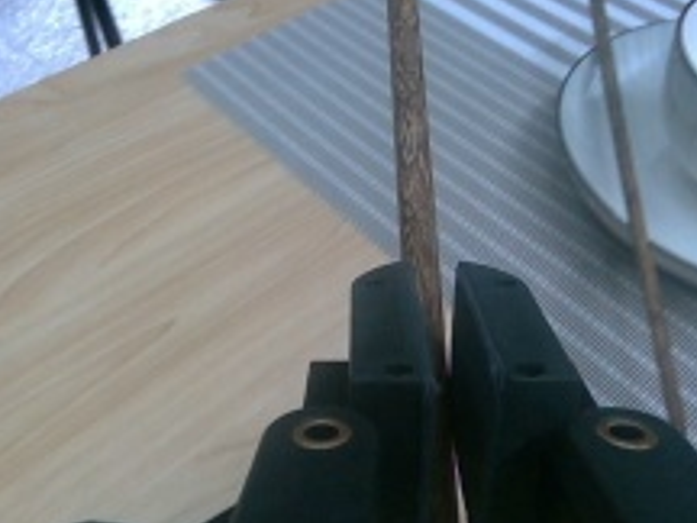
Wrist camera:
Query: Is the striped placemat seen at (327, 95) or the spot at pixel (569, 230) the nearer one?
a. the striped placemat seen at (327, 95)
b. the spot at pixel (569, 230)
Result: b.
Query: For my depth test, please say which of the spot at pixel (146, 363) and the spot at pixel (598, 101) is the farther object.
a. the spot at pixel (146, 363)
b. the spot at pixel (598, 101)
Result: b.
Query: How far into the scene is the spot at pixel (401, 314), counting from the camera?
a. 15.9cm
b. 9.0cm
c. 28.0cm
Result: b.
Query: Checking: how far is the spot at pixel (395, 308) from my camera right now?
a. 9.2cm
b. 5.1cm
c. 2.8cm
d. 16.7cm
Result: a.
Query: what is distance of the spot at pixel (79, 440) to the camera
a. 24.9cm
b. 12.2cm
c. 50.7cm
d. 6.0cm
Result: a.
Query: Depth to the spot at pixel (605, 195), please.
a. 17.0cm
b. 27.6cm
c. 44.9cm
Result: b.
Query: distance from the spot at pixel (395, 308) to the spot at pixel (79, 440)?
a. 19.7cm
b. 10.1cm
Result: a.
